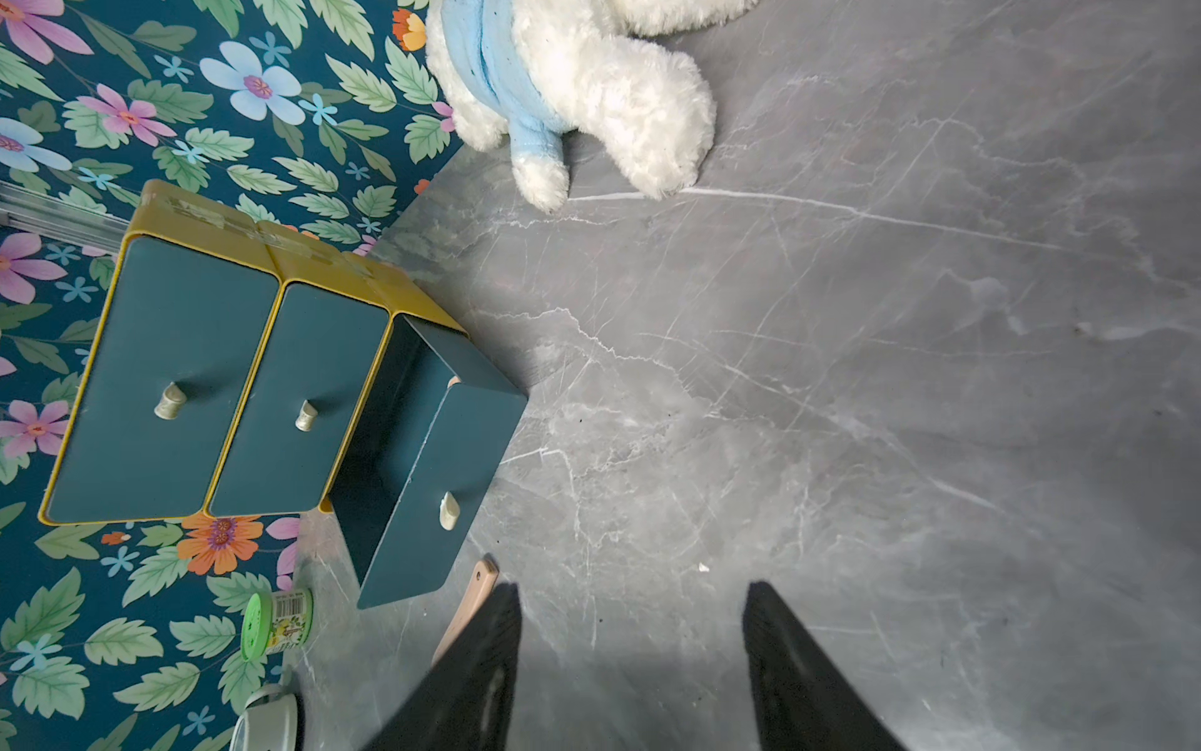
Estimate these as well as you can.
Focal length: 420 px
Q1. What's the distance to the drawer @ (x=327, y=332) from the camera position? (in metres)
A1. 0.326 m.

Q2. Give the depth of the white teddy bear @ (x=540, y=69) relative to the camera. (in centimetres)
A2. 27.8 cm.

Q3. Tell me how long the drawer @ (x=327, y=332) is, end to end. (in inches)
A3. 7.2 in.

